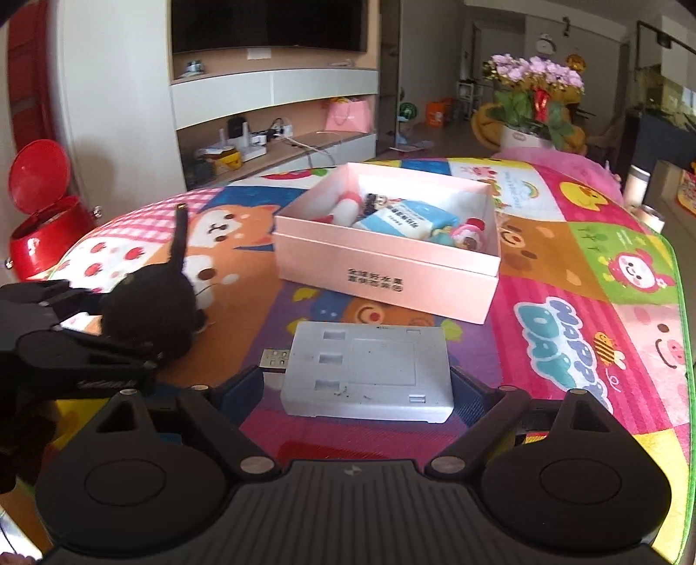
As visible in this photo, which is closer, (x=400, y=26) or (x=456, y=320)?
(x=456, y=320)

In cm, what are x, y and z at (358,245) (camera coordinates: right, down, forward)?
(0.5, -4.0, 26.9)

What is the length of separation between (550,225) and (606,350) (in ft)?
0.893

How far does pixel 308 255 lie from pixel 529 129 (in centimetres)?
119.4

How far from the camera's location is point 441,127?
3750 millimetres

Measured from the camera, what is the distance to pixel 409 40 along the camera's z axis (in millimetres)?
2766

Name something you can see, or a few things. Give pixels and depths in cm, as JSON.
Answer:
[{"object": "pink box", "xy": [386, 278], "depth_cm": 27.8}, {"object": "grey USB charger", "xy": [370, 370], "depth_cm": 12.4}, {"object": "colourful play mat", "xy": [609, 304], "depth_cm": 32.2}]

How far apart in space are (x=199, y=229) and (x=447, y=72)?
16.727 feet

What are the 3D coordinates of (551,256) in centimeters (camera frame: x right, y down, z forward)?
(27.7, -5.1, 38.8)

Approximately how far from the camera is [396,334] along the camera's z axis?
0.137 meters

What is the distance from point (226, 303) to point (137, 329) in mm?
109

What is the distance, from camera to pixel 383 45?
206.9 cm

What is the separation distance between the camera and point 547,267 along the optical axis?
0.363 m

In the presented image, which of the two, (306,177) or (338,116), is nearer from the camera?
(306,177)

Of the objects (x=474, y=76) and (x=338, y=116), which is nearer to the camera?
(x=338, y=116)

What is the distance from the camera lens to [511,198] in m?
0.519

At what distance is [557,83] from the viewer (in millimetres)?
839

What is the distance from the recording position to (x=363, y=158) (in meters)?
2.335
